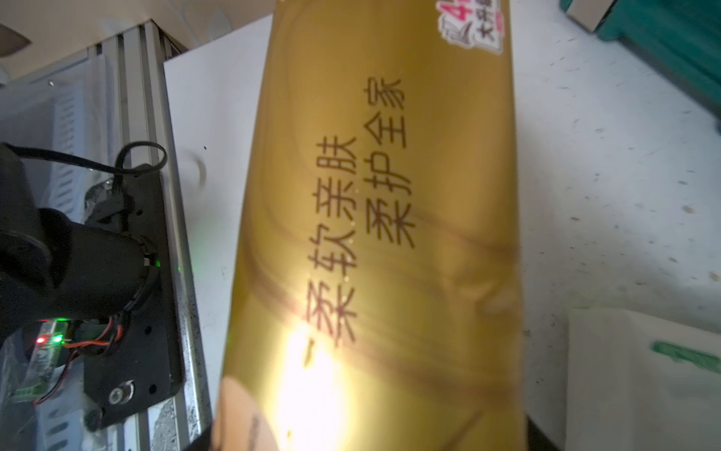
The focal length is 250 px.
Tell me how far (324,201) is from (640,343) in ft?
0.55

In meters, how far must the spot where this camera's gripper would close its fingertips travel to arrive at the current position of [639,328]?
0.14

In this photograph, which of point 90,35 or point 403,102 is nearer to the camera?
point 403,102

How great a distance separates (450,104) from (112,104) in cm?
39.0

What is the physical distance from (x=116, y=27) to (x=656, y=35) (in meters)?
0.57

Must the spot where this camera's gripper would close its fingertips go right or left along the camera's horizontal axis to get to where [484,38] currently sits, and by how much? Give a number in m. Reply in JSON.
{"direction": "right", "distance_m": 0.037}

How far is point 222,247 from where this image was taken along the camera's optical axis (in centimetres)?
22.1

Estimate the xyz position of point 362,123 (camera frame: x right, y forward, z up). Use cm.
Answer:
(-0.1, 6.6, 2.4)

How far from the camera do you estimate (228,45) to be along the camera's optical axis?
0.965ft

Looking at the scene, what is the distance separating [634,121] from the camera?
0.21 metres

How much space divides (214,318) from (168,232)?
89mm

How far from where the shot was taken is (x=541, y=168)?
0.681 feet

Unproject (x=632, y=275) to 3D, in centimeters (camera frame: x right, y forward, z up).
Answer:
(18.9, 17.8, -3.6)

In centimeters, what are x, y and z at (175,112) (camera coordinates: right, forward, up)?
(-20.6, 27.4, 11.0)

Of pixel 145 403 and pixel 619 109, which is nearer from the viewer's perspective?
pixel 145 403

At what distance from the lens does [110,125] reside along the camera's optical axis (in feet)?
0.91

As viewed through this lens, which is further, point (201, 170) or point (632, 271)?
point (201, 170)

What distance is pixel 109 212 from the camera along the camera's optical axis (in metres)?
0.23

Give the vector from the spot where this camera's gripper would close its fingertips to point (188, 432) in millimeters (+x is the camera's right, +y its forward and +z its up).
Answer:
(-128, 86, -91)

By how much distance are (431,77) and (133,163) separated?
317 millimetres

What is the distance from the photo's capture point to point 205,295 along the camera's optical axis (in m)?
0.21

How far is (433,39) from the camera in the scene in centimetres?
7.5

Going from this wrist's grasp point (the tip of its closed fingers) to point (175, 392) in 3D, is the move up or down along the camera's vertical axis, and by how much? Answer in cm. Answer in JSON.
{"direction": "down", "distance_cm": 6.9}

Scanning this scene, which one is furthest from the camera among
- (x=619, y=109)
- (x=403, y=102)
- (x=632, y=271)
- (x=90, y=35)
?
(x=90, y=35)

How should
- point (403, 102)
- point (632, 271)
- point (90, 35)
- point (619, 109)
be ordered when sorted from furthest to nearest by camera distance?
point (90, 35), point (619, 109), point (632, 271), point (403, 102)

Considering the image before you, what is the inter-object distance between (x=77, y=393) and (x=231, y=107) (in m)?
0.26

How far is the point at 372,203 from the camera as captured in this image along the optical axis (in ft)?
0.20
